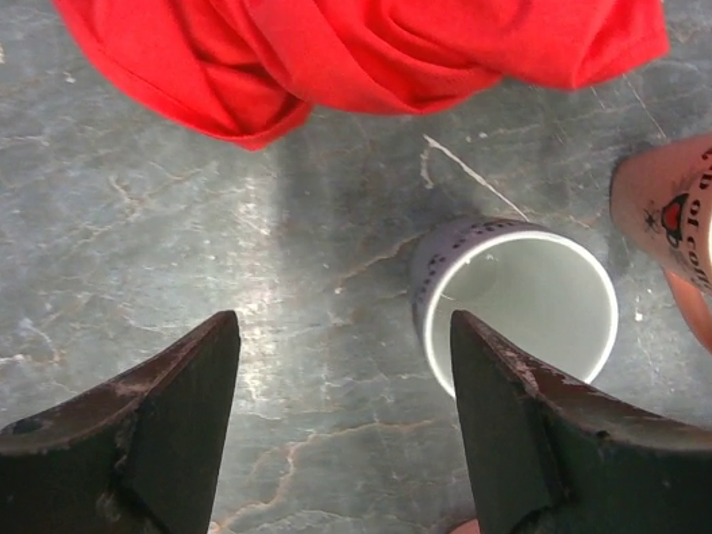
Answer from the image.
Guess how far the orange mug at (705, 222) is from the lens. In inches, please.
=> 7.1
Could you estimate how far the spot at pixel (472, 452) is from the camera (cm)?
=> 12.1
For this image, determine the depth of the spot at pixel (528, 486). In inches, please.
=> 3.3
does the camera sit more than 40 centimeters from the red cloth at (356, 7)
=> no
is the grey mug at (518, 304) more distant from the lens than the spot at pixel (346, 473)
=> no
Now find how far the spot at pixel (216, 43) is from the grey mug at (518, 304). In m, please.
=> 0.178
